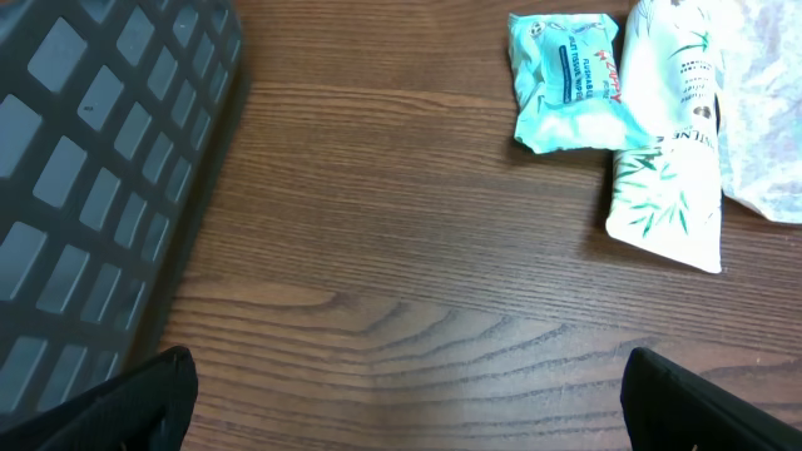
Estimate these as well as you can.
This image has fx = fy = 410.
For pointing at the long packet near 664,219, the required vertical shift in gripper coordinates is down.
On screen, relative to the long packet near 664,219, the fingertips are lower.
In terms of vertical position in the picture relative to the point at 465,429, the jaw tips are further up.
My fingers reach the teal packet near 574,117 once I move 106 millimeters right, 23 millimeters up and 183 millimeters forward.
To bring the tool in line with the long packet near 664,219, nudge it right.
